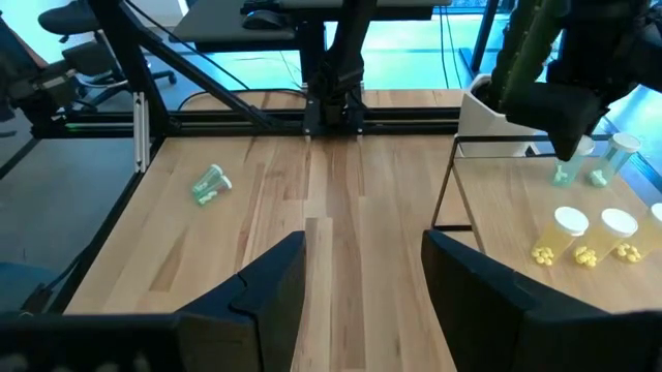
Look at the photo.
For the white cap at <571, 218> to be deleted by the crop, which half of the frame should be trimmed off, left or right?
right
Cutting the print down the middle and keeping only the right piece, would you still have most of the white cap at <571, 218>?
yes
